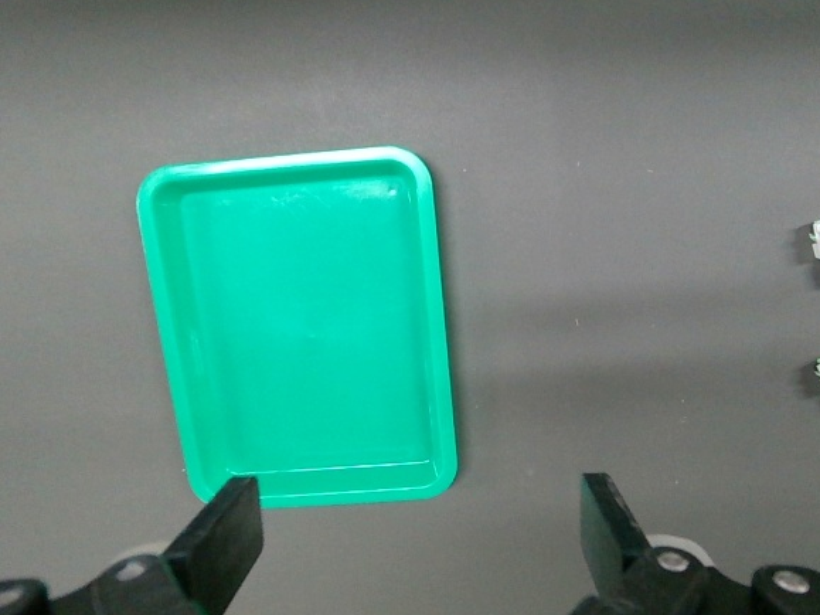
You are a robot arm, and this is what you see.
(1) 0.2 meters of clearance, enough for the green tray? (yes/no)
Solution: no
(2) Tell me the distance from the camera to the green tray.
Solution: The camera is 0.518 meters from the green tray.
